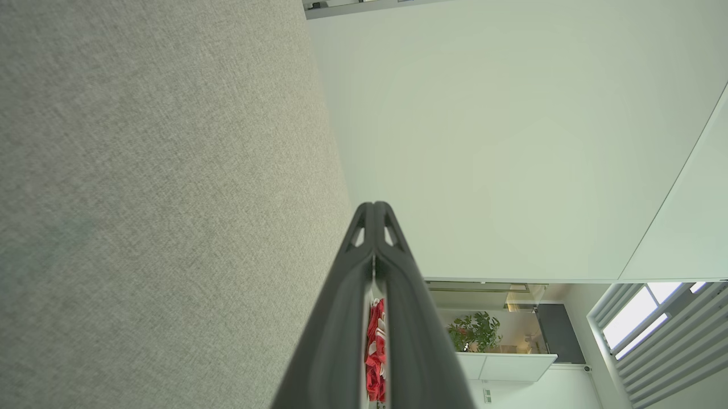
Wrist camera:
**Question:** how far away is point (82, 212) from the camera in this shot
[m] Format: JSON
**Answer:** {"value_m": 0.100}

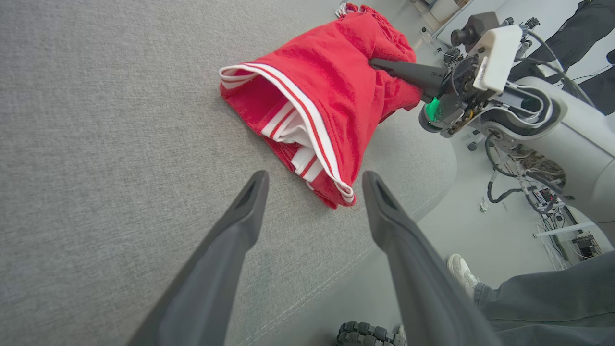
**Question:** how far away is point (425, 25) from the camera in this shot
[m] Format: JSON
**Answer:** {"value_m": 3.151}

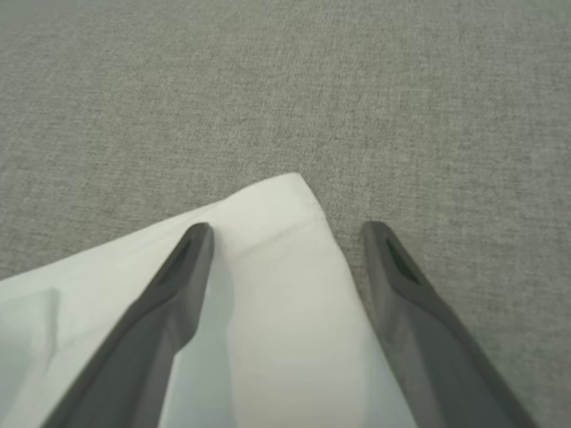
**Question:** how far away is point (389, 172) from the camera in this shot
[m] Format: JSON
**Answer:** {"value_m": 0.126}

